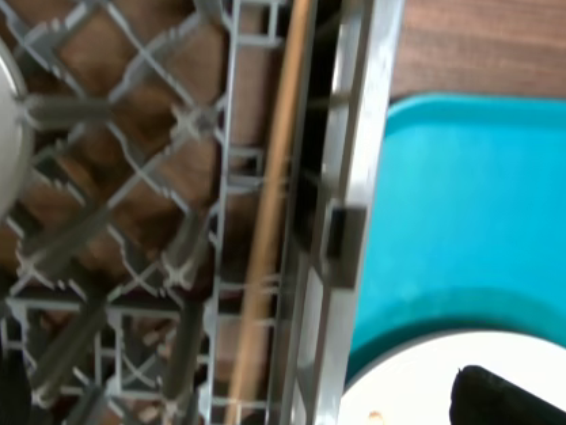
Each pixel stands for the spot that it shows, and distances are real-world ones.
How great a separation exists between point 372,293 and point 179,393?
0.437 ft

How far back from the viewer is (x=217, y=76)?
0.719 feet

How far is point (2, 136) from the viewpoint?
149 mm

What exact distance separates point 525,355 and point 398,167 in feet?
0.423

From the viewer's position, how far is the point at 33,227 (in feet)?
0.731

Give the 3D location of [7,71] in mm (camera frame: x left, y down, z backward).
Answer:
(101, -52, -154)

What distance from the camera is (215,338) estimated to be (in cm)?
24.0

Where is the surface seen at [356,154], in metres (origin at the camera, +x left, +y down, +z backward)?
(-0.022, -0.018, -0.140)

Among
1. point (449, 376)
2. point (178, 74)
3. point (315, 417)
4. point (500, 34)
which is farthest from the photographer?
point (449, 376)

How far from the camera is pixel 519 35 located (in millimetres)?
238

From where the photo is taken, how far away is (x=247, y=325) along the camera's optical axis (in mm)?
238

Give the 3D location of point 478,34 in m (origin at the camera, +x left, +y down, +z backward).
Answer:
(-0.099, -0.090, -0.236)

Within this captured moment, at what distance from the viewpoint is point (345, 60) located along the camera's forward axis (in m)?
0.165

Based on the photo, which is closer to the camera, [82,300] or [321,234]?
[321,234]

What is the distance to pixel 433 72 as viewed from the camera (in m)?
0.237

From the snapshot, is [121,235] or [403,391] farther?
[403,391]

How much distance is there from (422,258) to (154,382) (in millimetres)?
169

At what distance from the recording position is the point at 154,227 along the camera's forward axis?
9.21 inches

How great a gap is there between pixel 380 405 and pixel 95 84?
0.242 meters

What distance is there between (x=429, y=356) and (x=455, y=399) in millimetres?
169

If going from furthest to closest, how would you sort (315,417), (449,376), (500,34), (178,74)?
1. (449,376)
2. (500,34)
3. (178,74)
4. (315,417)

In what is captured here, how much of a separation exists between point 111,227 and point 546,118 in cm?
23.2

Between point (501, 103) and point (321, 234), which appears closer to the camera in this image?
point (321, 234)
